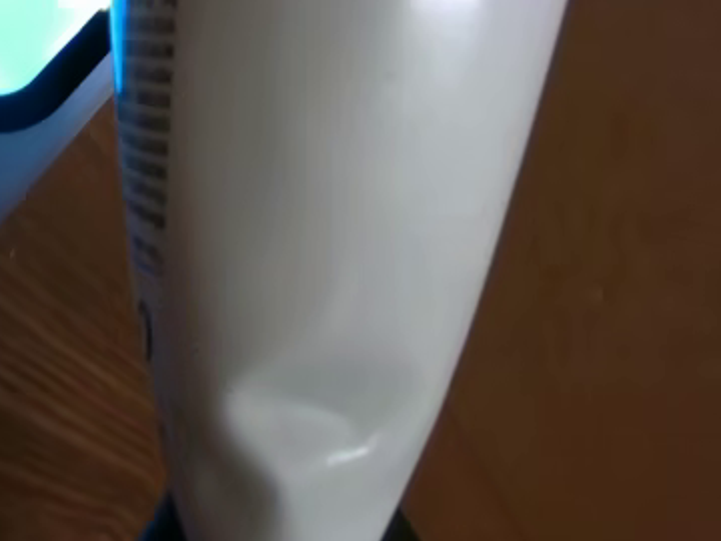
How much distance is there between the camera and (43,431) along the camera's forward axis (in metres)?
0.18

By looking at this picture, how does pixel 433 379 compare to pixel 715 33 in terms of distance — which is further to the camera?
pixel 715 33

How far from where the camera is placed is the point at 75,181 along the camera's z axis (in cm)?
19.1

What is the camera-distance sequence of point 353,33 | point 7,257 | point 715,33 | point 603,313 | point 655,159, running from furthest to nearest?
1. point 603,313
2. point 655,159
3. point 715,33
4. point 7,257
5. point 353,33

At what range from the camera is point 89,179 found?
196mm

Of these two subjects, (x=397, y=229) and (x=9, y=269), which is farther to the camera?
(x=9, y=269)

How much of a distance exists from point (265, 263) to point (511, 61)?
0.096 feet

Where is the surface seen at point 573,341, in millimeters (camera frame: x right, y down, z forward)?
(105, 35, 344)

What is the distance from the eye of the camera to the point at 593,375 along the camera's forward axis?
36.0cm

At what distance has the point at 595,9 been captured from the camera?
214 mm

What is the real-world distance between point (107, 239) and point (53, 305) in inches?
1.15

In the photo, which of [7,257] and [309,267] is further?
[7,257]

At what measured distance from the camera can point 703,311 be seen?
308mm

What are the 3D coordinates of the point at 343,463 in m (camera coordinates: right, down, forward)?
(-0.002, 0.018, 0.062)

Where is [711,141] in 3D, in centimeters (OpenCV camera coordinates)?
(12.2, -4.6, 24.2)

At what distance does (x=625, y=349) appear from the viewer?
0.34 metres

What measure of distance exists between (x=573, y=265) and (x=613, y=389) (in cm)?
9.4

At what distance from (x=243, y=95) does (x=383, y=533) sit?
4.5cm

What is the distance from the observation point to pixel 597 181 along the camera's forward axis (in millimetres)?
267

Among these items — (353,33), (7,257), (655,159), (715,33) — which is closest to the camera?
(353,33)

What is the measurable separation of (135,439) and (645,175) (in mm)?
210

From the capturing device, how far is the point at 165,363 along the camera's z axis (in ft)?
0.20

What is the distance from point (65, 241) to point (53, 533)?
0.09 meters
